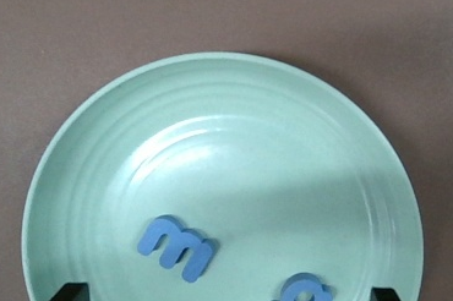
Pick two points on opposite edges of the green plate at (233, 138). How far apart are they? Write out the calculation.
Actual size ≈ 19.8 cm
Edge pixels: (21, 236), (423, 236)
Size in the image = 423 − 21 = 402 px
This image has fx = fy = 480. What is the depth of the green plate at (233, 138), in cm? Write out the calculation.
Distance from the camera = focal length × actual size ÷ size in the image = 480 × 19.8 ÷ 402 = 23.6 cm
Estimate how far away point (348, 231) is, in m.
0.25
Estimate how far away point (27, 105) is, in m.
0.26
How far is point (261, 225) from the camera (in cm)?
25.5
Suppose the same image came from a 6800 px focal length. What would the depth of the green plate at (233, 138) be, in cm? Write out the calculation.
Distance from the camera = focal length × actual size ÷ size in the image = 6800 × 19.8 ÷ 402 = 334.9 cm
